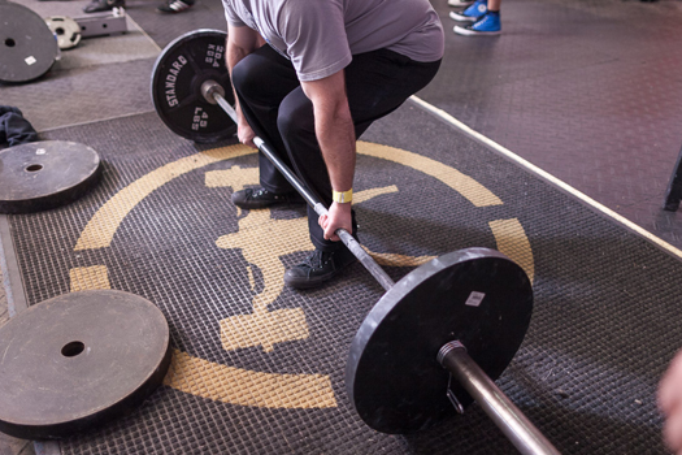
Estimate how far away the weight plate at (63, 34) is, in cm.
441.8
